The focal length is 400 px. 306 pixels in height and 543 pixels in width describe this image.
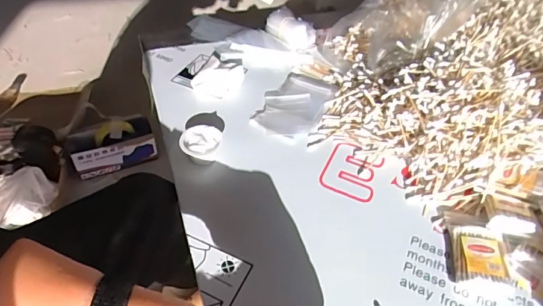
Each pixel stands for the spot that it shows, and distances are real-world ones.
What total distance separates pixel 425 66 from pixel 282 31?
282 mm

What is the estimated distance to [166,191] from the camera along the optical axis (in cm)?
50.3

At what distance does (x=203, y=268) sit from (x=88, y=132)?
77.5 cm

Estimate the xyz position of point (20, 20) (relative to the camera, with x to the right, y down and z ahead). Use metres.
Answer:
(-0.988, -0.521, 1.573)

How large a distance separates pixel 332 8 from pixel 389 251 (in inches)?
61.74

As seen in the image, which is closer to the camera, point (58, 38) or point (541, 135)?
point (541, 135)

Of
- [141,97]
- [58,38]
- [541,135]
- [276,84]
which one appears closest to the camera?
[541,135]

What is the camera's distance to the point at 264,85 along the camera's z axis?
2.109 feet

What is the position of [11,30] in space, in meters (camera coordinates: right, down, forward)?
(-0.977, -0.461, 1.502)

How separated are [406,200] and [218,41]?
42.2 cm

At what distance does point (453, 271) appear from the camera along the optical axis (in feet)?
1.409

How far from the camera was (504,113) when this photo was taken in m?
0.473

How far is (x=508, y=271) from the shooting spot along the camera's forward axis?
429mm

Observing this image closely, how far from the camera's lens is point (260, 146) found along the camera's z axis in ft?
1.789

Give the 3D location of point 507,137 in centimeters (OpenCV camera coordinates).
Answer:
(28.1, -1.8, 47.7)

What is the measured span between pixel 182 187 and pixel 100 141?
600 millimetres

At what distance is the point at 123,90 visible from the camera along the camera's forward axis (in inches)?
48.96

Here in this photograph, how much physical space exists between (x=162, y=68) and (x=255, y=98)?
0.175 metres

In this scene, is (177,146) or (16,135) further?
(16,135)

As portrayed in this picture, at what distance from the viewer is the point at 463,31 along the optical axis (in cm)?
71.1

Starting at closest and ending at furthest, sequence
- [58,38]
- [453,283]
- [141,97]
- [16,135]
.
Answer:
[453,283] → [16,135] → [141,97] → [58,38]

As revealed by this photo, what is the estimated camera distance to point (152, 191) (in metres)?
0.494

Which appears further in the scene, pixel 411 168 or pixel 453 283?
pixel 411 168
